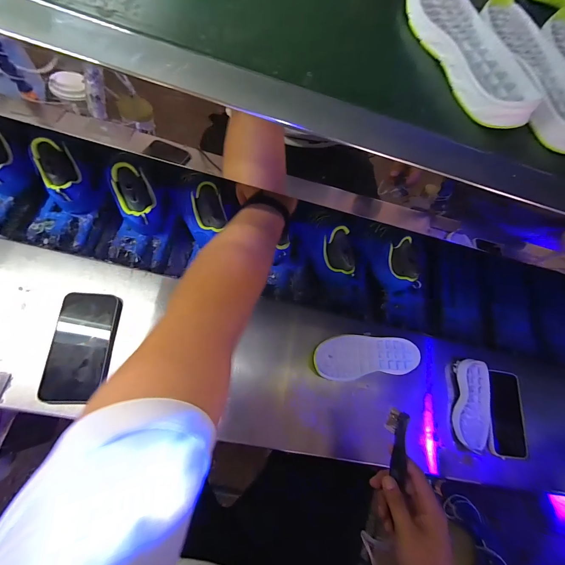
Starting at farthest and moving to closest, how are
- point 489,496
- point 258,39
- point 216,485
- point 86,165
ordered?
point 216,485, point 489,496, point 86,165, point 258,39

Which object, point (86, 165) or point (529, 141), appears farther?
point (86, 165)

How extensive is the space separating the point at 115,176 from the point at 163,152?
127mm

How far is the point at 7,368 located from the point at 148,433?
400 millimetres

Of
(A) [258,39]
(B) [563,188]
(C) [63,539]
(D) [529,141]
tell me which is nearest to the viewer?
(C) [63,539]

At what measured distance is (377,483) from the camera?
0.392 m

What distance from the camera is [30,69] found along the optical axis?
1.816 ft

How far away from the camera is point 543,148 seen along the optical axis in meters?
0.308

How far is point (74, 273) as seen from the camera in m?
0.484

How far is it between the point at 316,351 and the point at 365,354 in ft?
0.313

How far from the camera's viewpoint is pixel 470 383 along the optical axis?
0.553 metres

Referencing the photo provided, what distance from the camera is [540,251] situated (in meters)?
0.794

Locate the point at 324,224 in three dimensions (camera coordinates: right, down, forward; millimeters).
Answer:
(90, -123, 610)

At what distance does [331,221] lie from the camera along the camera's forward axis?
0.612m

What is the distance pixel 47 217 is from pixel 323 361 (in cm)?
58.3

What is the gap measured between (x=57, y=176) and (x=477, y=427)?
2.849 ft

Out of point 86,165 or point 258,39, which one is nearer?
point 258,39

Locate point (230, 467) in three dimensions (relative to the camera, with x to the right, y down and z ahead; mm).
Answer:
(-199, 699, 1081)

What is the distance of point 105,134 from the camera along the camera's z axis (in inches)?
23.43

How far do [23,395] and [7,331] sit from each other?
0.102m

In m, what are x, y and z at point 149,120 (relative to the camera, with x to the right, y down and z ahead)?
(-0.329, -0.401, 0.704)

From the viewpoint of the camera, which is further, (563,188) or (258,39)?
(563,188)

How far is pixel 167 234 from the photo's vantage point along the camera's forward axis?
574mm
